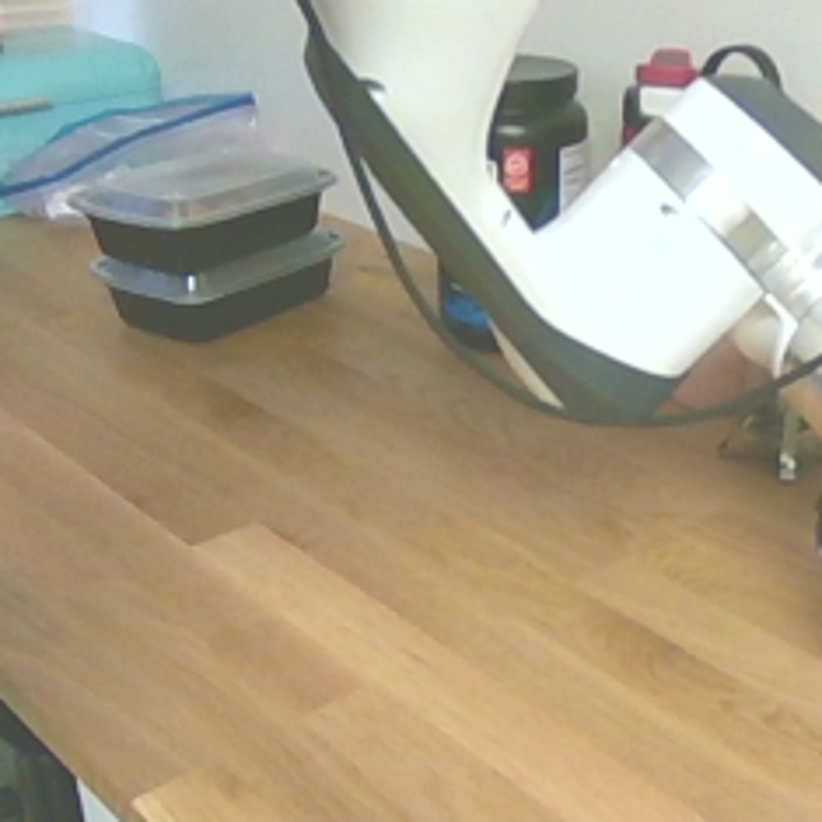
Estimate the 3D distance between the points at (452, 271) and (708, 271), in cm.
11.8
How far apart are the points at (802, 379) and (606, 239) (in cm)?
11.9
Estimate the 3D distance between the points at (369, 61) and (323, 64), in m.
0.02
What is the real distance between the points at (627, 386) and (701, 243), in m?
0.07
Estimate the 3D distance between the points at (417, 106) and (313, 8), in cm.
4.9
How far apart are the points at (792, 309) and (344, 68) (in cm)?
25.8
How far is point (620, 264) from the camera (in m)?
0.61
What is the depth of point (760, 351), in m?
0.69
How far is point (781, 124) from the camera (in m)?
0.59
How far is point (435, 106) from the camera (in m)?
0.50
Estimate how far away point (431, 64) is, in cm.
48.2
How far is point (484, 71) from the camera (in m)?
0.49
